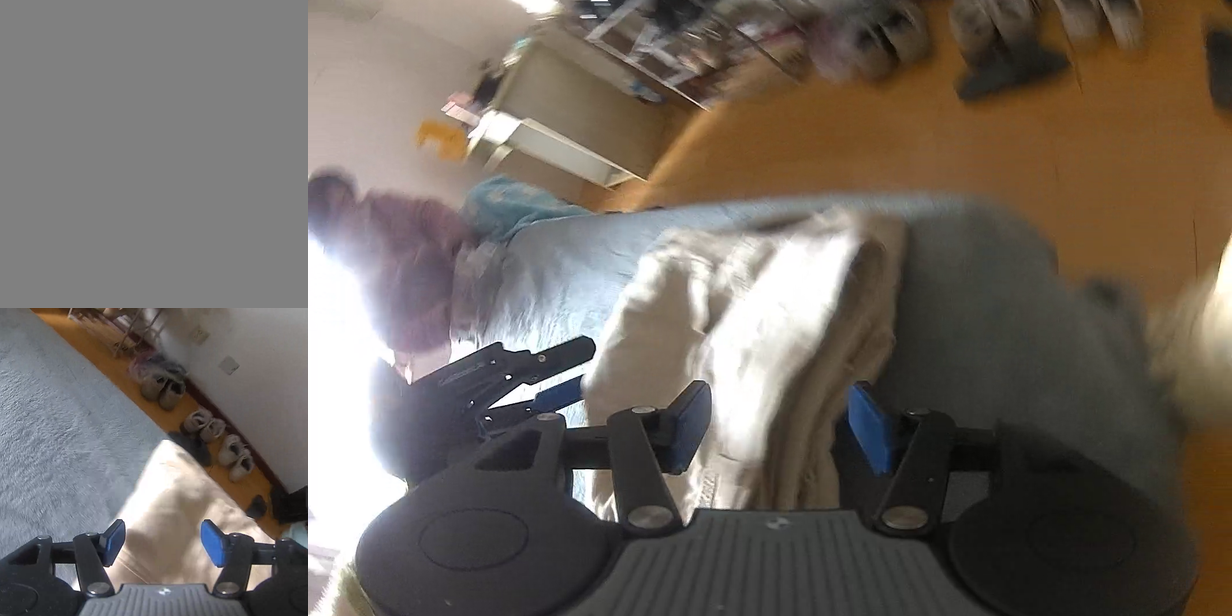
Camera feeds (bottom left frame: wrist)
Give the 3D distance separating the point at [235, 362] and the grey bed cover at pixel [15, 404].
1.081 metres.
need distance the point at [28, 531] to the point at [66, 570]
0.046 metres.
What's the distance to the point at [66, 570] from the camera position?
0.157 metres.
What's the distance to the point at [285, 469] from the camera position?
1.205 metres.
